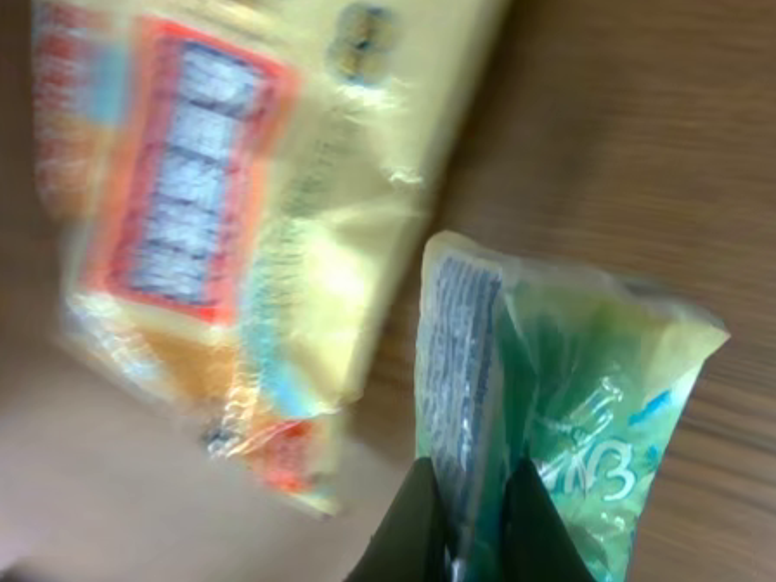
Query: How far is the snack bag at [527, 390] from my fingertips?
Result: 21 mm in a straight line.
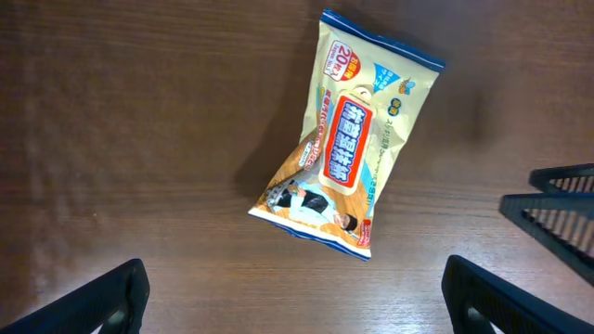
Query: How far is the snack bag at [374, 75] from my fingertips?
Result: 254 mm in a straight line.
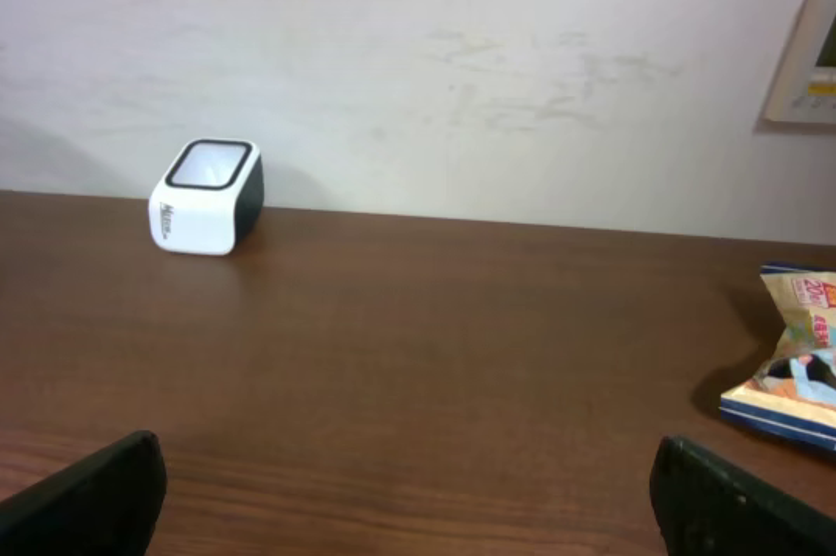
Query: How far is the snack bag at [822, 398] from my fingertips?
Result: 354 mm in a straight line.
